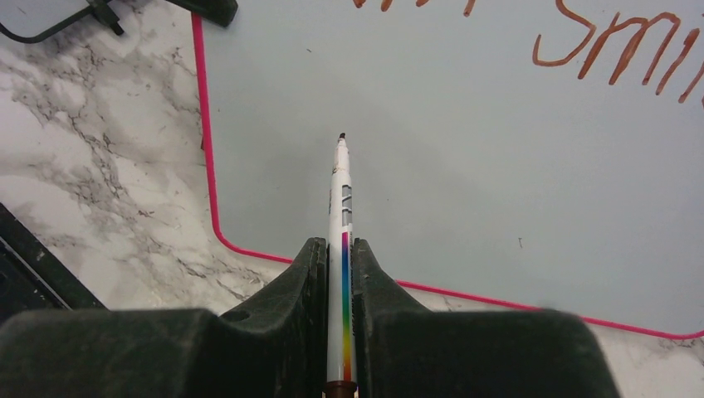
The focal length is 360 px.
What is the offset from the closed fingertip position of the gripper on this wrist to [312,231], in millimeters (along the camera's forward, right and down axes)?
(136, -28, 5)

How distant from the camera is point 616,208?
9.36 inches

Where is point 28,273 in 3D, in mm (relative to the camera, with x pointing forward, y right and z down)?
(308, -282, 62)

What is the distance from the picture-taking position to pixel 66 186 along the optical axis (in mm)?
331

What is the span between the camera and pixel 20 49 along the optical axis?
14.59 inches

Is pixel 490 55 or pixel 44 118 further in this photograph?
pixel 44 118

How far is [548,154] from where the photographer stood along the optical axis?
222 millimetres

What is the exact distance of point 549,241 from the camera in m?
0.261

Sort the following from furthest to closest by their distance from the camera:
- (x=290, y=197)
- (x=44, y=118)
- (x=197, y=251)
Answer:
(x=44, y=118), (x=197, y=251), (x=290, y=197)

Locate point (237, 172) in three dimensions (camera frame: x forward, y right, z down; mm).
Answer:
(261, -85, -21)

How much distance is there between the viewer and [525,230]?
10.15 inches

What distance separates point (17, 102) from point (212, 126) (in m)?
0.267

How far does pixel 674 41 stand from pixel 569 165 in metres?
0.078

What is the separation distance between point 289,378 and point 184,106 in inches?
14.51

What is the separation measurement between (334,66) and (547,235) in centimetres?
18.8

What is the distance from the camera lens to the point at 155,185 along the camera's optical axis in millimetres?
338

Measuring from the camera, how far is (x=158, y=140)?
1.157 feet

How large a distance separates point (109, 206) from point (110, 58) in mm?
165

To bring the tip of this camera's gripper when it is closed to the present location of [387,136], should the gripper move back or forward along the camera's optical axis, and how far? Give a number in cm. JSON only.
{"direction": "forward", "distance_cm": 8.1}

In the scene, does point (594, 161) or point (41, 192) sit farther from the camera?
point (41, 192)

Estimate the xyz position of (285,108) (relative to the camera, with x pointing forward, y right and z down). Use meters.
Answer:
(0.228, -0.044, -0.059)

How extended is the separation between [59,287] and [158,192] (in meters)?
0.112

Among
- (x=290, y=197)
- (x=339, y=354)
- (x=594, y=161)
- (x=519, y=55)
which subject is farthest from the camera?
(x=290, y=197)

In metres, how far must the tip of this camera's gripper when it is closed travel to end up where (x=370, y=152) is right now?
0.104

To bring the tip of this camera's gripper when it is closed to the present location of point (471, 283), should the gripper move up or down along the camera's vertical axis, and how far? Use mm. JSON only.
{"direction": "down", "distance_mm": 48}

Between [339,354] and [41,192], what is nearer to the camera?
[339,354]

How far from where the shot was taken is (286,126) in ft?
0.774
